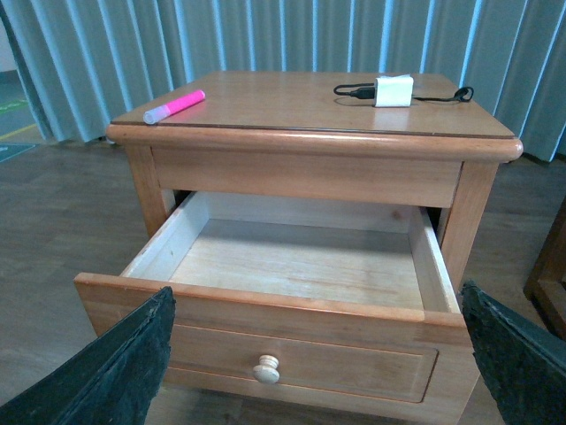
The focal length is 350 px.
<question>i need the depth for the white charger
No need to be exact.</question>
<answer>465 millimeters</answer>
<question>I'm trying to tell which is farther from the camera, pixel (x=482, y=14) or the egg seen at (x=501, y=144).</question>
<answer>I can't tell, because I don't see any egg.</answer>
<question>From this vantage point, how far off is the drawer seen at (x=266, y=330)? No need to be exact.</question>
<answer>313 millimeters</answer>
